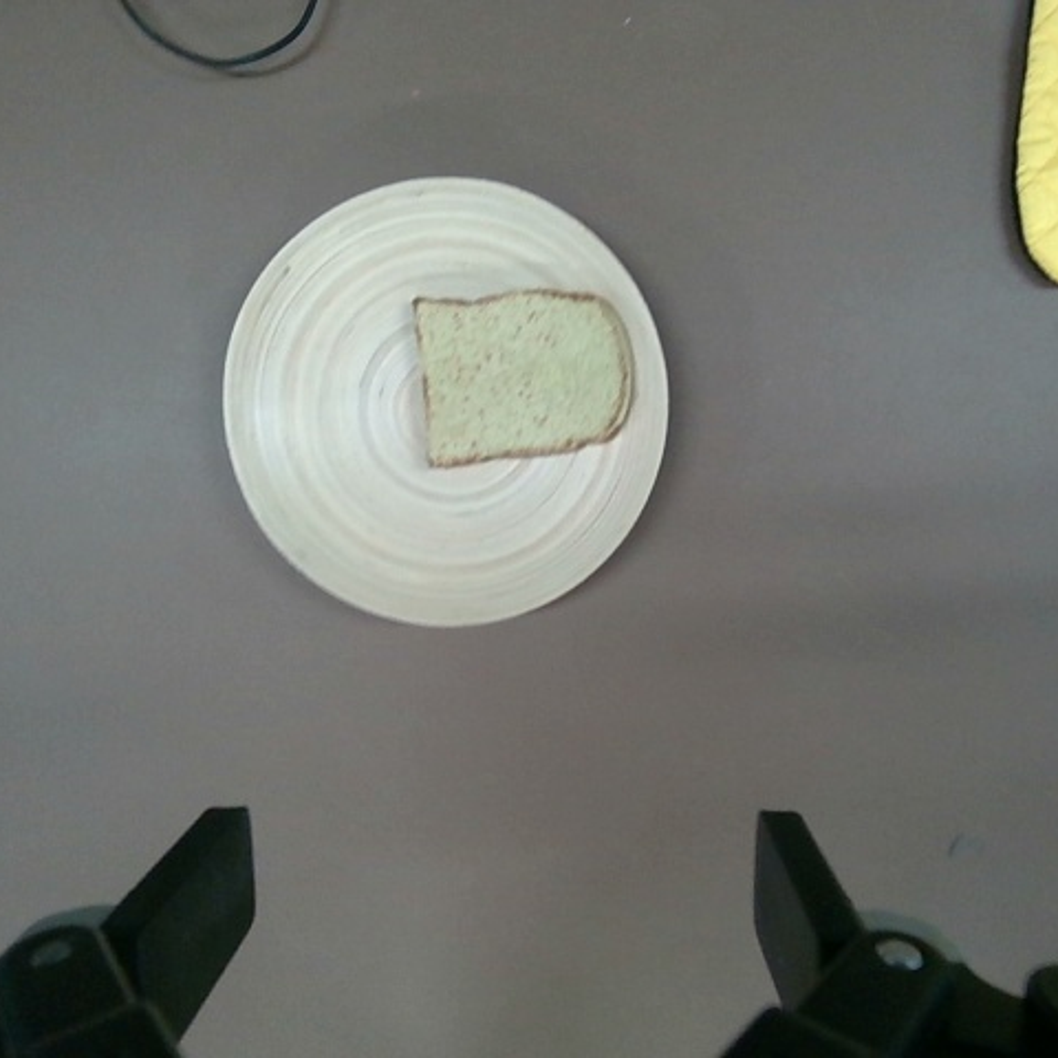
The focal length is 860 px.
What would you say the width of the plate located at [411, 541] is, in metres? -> 0.301 m.
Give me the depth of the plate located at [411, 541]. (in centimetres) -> 60.8 cm.
